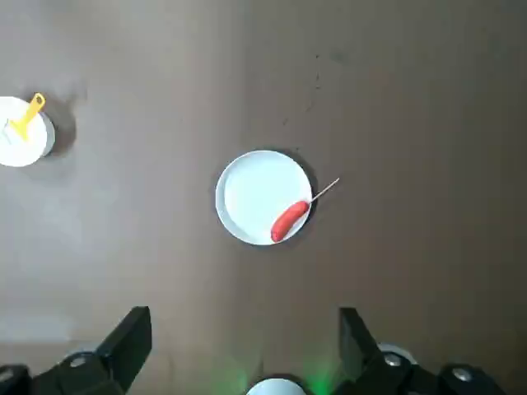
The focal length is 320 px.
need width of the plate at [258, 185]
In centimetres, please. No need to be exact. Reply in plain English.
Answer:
Edge to edge, the plate at [258, 185] spans 18 centimetres.
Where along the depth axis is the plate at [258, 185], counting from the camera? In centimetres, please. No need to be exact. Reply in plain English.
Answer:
The distance between the lens and the plate at [258, 185] is 62 centimetres.
